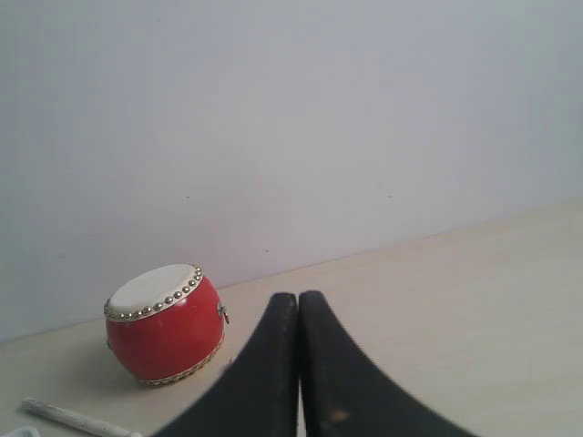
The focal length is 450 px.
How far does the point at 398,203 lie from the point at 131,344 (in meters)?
0.42

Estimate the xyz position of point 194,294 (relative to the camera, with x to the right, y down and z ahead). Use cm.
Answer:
(-11.2, 11.0, 52.9)

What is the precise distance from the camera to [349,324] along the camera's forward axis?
53.9 centimetres

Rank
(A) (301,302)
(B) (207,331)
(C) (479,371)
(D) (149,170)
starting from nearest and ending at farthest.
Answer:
1. (A) (301,302)
2. (C) (479,371)
3. (B) (207,331)
4. (D) (149,170)

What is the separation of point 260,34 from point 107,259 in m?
0.43

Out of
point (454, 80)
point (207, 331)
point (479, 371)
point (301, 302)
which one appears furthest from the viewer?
point (454, 80)

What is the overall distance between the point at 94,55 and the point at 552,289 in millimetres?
648

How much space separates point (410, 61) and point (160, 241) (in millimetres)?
463

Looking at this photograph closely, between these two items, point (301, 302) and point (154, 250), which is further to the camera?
point (154, 250)

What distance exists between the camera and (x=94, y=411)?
0.53 meters

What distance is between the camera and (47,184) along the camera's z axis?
27.39 inches

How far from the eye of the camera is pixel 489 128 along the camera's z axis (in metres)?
0.64

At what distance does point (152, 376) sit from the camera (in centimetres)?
52.2

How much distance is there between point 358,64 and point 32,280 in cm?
62.7

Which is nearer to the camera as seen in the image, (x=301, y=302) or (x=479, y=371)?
(x=301, y=302)

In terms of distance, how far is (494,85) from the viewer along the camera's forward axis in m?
0.62

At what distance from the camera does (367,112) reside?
0.64 m

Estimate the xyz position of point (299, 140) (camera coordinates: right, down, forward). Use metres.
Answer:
(0.014, -0.089, 0.658)

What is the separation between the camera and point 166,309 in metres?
0.51

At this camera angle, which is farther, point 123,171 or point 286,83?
point 123,171

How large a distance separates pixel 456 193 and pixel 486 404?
14.19 inches

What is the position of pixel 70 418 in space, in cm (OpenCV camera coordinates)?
(-25.4, 25.2, 52.5)

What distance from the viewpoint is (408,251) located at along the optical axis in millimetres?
669
